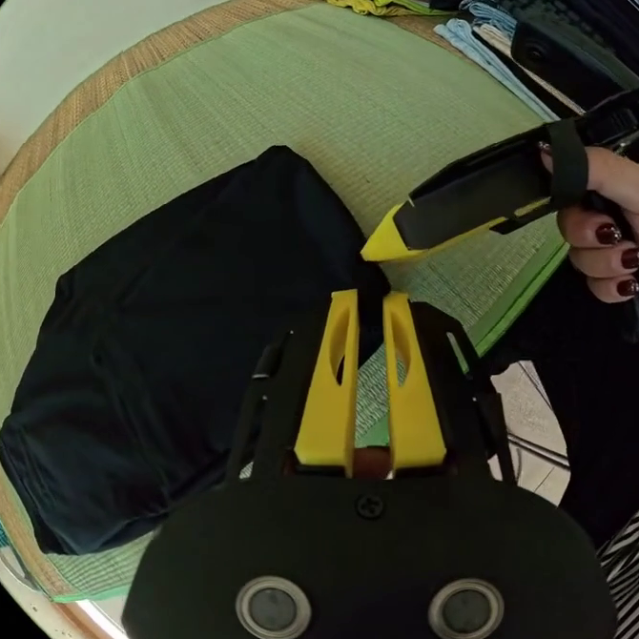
**Could you estimate how far point 364,84 is from the camera, in mm? No need to be exact.**
306

**In this photo, does point 282,492 lie less than 100 millimetres from the point the shot was taken from?**
yes

**In this image, which is closer: point 406,470 or point 465,309?**
point 406,470

**Checking: how far is point 180,194 from my camera right now, in mm? No need to be exact.**
294

**What's the distance to point 188,265 from the camera position, in mm? No need to be exact.**
256

**Please tell me the depth of point 191,286 as seen from the camera. [mm] No need to be exact.**
253

